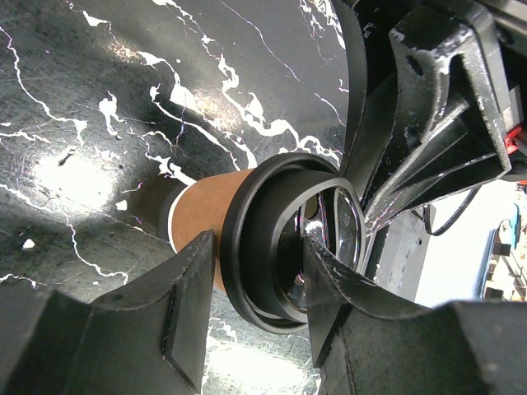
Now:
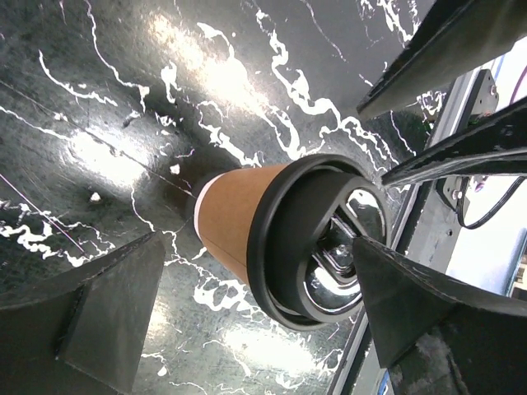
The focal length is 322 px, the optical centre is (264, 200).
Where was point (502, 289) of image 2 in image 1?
[475, 289]
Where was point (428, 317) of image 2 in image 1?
on the gripper
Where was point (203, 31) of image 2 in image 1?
[144, 59]
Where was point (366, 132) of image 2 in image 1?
[326, 150]
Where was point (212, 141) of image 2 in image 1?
[161, 172]
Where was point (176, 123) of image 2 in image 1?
[120, 157]
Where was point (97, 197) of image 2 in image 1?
[31, 245]
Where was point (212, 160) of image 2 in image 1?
[164, 192]
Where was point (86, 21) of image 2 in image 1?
[6, 55]
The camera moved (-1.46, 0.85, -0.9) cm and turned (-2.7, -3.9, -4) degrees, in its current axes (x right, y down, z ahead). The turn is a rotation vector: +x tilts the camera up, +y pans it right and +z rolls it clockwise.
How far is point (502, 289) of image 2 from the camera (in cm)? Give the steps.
Same point in image 1: (475, 289)
Lens distortion: small
With the camera's turn undone = (475, 289) rotated by (2.7, 3.9, 4) degrees = (498, 292)
Parallax in x = 498 - 502 = -4 px, too small to triangulate
Estimated depth: about 64.2 cm
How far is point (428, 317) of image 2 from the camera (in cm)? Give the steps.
Same point in image 1: it moves with the camera, so can't triangulate
Estimated depth: about 8.4 cm
